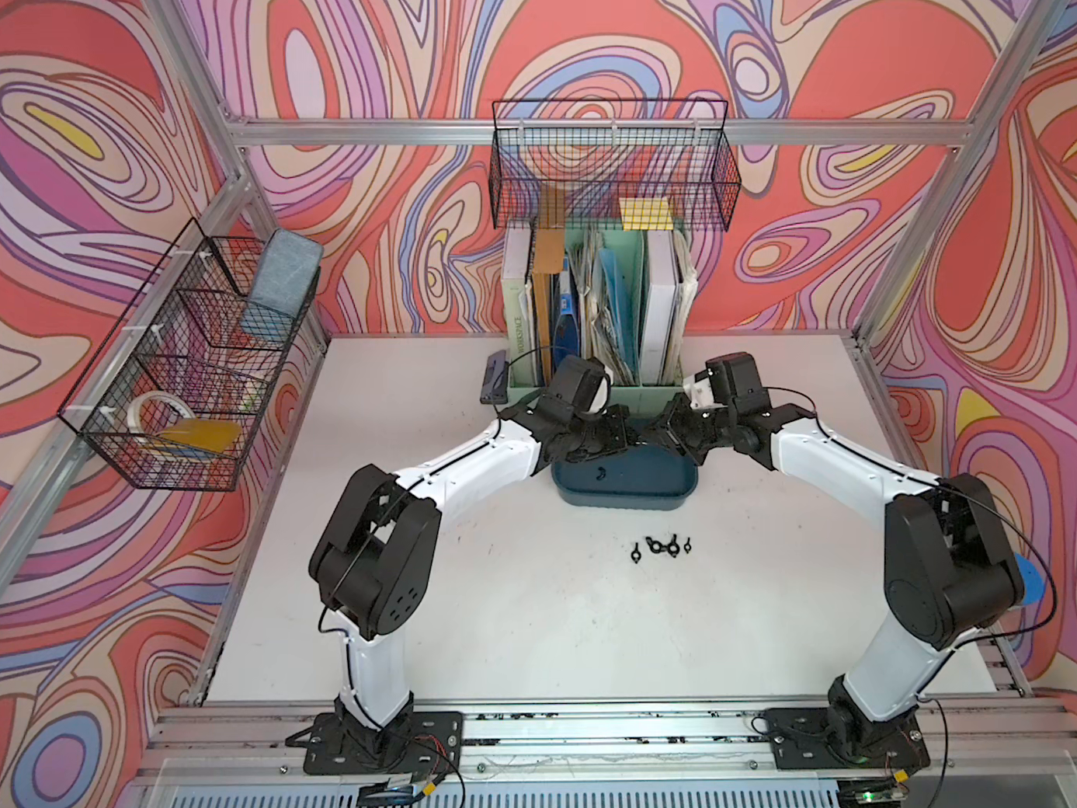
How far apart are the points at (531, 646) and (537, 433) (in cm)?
37.5
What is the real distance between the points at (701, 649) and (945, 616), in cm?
42.4
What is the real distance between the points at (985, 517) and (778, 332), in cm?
84.3
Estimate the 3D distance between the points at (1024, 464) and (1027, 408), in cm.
8.2
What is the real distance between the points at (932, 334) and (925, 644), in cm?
72.1
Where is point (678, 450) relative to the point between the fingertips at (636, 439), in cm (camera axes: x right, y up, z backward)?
5.6, -1.2, 5.3
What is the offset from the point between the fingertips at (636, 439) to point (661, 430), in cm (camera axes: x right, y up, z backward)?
2.6, 2.0, 8.5
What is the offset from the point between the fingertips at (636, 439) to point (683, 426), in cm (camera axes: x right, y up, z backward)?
5.8, 2.6, 8.0
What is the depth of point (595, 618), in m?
0.86
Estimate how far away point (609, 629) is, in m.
0.85
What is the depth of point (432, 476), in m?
0.54
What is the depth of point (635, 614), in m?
0.86
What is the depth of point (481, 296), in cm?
119.1
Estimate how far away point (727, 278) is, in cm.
116.7
